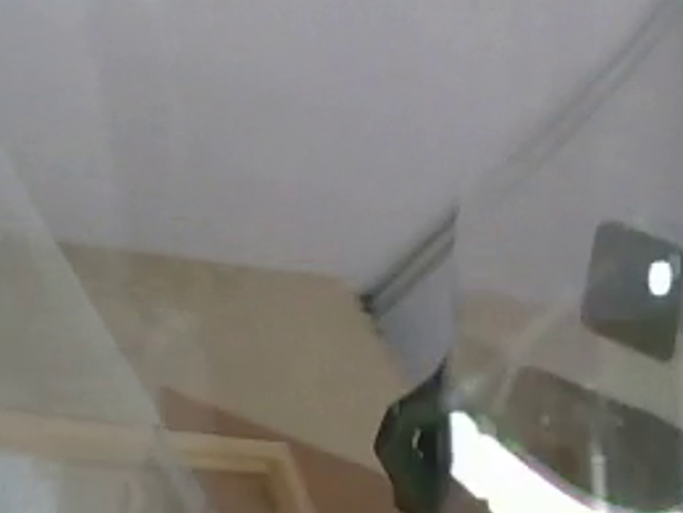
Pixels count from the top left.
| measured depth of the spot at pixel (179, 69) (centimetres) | 73.0 |
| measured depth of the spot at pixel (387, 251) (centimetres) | 102.8 |
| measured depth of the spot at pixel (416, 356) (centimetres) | 108.0 |
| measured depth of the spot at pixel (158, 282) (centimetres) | 87.6 |
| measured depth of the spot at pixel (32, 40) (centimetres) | 64.4 |
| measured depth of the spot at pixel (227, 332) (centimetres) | 91.1 |
